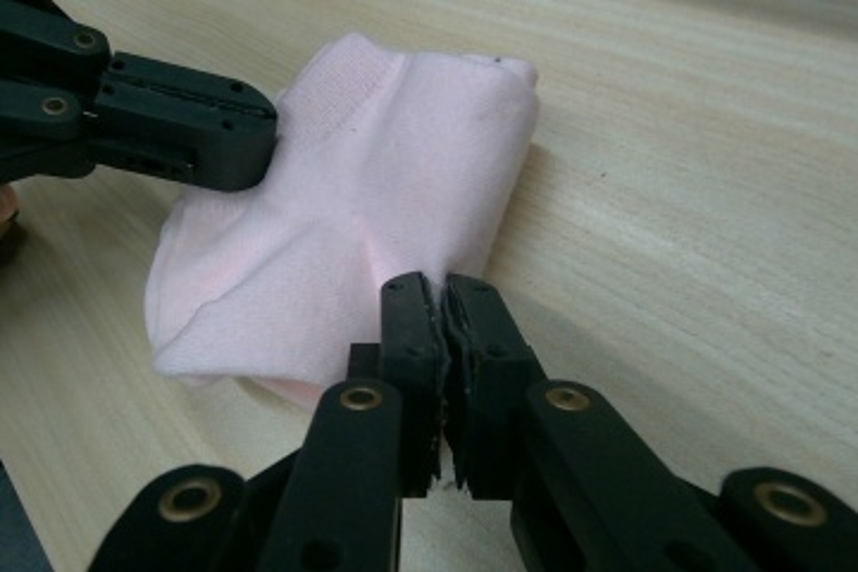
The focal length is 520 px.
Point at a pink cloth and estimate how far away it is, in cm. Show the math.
Location: (375, 206)
Endpoints: (187, 378), (499, 60)
Size in the image = sqrt((499 - 187)^2 + (378 - 60)^2) = 445 px
True size ≈ 8.3 cm
Distance from the camera = focal length * true size / size in the image = 520 * 8.3 / 445 = 9.7 cm
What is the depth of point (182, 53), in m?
0.20
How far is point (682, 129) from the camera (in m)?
0.12
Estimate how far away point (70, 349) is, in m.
0.17
